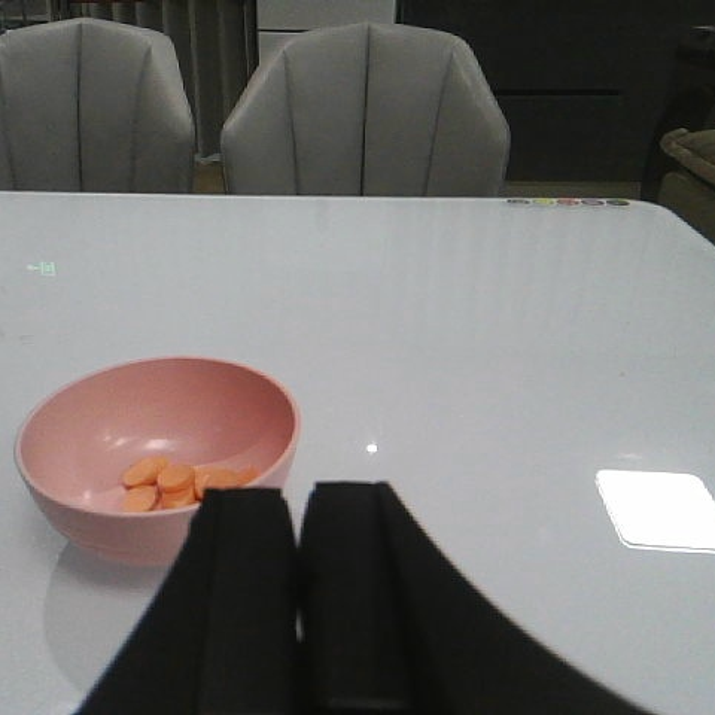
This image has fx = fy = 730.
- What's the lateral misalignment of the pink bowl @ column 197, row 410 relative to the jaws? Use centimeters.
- left by 5 cm
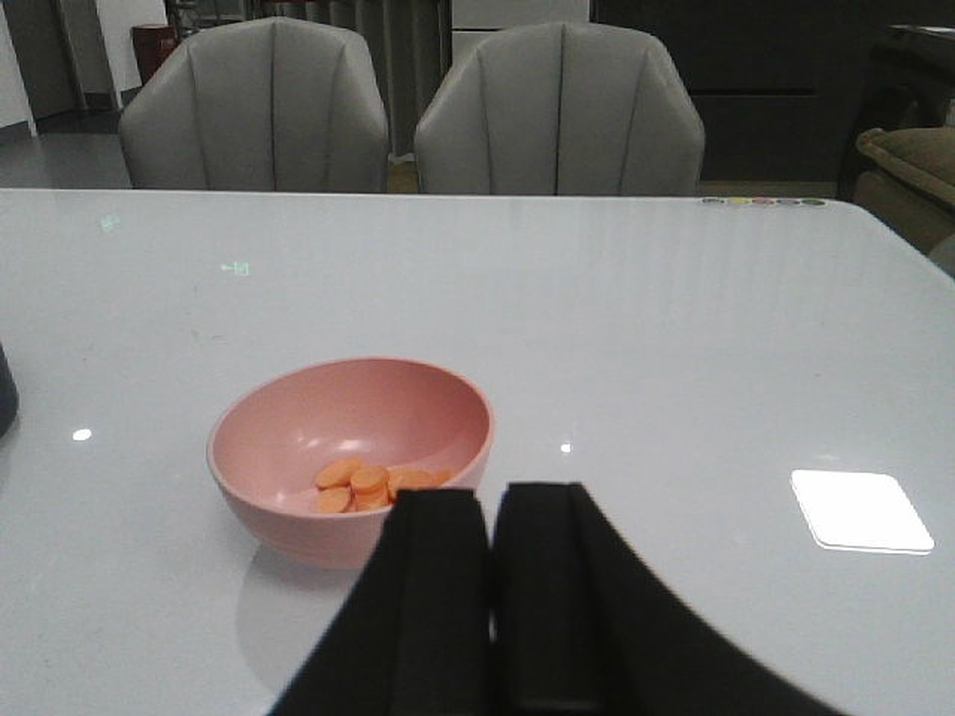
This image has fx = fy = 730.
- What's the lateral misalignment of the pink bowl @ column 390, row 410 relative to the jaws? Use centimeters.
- left by 5 cm
